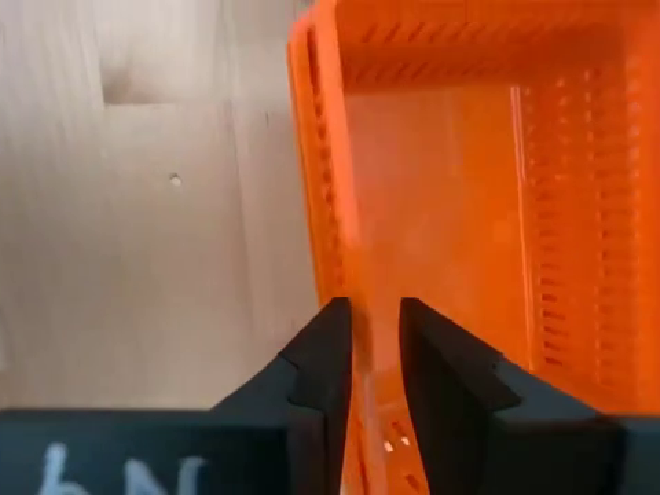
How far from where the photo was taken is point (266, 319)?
0.192m

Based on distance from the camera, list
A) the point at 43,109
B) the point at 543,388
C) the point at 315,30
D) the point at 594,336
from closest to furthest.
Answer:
the point at 543,388, the point at 315,30, the point at 43,109, the point at 594,336

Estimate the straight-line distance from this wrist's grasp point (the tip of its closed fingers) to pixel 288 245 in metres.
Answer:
0.088

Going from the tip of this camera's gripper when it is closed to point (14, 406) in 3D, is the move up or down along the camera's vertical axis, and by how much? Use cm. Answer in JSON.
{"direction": "down", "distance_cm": 4.4}

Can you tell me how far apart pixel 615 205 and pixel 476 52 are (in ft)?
0.263

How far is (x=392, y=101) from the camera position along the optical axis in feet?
0.611

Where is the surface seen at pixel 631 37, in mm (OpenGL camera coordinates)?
(107, 75, -155)

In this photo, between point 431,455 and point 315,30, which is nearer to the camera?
point 431,455

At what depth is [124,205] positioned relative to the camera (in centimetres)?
17.2

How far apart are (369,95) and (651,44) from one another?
100mm

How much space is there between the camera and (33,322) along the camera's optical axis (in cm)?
16.8

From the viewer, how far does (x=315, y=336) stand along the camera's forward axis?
0.080 metres

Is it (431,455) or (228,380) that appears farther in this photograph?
(228,380)

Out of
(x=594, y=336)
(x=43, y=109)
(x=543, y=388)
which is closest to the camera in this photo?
(x=543, y=388)

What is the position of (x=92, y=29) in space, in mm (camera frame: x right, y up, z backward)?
(-89, 81, -162)

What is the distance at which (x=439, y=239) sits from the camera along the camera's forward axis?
199mm

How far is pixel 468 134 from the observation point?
197 mm

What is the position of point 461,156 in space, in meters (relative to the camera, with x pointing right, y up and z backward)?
(0.059, 0.041, -0.197)

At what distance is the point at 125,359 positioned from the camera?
17.9cm

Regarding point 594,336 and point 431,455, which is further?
point 594,336

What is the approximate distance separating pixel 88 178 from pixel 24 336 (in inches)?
2.59

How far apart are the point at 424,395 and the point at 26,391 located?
164 mm

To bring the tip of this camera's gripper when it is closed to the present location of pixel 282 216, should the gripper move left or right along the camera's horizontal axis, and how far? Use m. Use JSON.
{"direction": "left", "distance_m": 0.031}

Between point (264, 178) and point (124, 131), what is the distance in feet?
0.186

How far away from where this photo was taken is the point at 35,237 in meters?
0.165

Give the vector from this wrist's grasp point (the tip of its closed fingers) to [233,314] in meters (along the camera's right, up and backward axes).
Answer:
(-0.052, -0.010, -0.078)

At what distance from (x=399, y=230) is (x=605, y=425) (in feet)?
0.516
